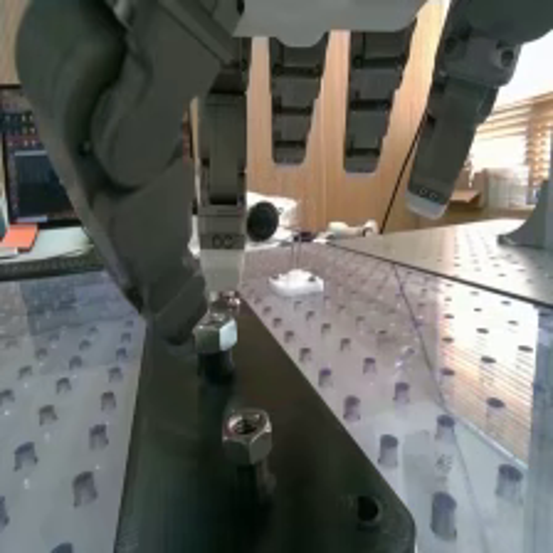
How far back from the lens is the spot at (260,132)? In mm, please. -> 2667 millimeters
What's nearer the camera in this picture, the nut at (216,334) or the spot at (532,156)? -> the nut at (216,334)
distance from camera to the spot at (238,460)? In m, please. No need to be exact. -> 0.09 meters
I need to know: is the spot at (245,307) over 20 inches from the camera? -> no
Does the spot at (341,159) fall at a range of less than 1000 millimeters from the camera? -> no
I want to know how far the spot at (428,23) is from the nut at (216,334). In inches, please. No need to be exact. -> 150 inches
